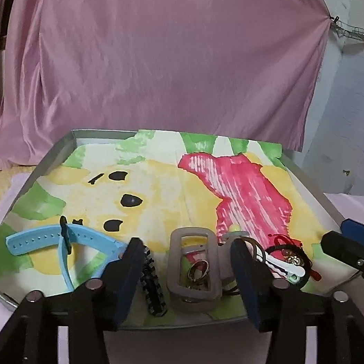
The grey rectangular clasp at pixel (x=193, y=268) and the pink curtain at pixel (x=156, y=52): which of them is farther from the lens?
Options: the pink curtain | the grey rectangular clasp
the pink curtain
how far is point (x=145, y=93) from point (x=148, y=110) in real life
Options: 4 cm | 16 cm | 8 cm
8 cm
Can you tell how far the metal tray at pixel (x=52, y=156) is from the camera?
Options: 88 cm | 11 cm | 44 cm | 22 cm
22 cm
